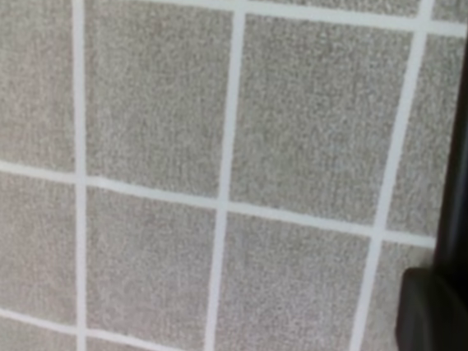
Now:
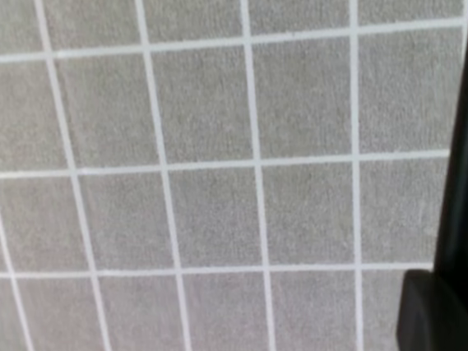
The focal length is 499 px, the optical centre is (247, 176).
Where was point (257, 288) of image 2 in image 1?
[349, 260]
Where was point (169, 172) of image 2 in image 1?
[251, 17]
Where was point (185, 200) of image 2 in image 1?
[265, 79]
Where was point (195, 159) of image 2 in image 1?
[305, 0]
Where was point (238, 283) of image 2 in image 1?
[319, 245]
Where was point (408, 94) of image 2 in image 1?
out of view
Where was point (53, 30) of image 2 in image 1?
out of view
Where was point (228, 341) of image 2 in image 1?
[273, 339]
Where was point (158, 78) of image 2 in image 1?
out of view
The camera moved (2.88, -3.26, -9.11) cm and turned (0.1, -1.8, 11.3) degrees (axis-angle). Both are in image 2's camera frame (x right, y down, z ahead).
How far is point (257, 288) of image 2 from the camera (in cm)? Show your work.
Match in image 1: (349, 260)
Lens distortion: small
Corrected for the turn = (349, 260) rotated by (-0.1, 1.8, -11.3) degrees = (380, 238)
Parallax in x = 380 − 257 = 123 px
Pixels from centre = 380 − 247 = 133 px
Depth = (focal length × move right − pixels from centre × move ahead) ÷ parallax = (499 × 2.88 − 133 × (-9.11)) ÷ 123 = (1437.12 − (-1211.63)) ÷ 123 = 2648.75 ÷ 123 = 21.5 cm
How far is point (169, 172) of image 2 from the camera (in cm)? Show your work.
Match in image 1: (251, 17)
Lens distortion: small
Corrected for the turn = (251, 17) rotated by (-0.1, 1.8, -11.3) degrees = (235, 19)
Parallax in y = 19 − 172 = -153 px
Pixels from centre = 19 − 176 = -157 px
Depth = (focal length × move down − pixels from centre × move ahead) ÷ parallax = (499 × (-3.26) − (-157) × (-9.11)) ÷ (-153) = (-1626.74 − 1430.27) ÷ (-153) = -3057.01 ÷ (-153) = 20.0 cm
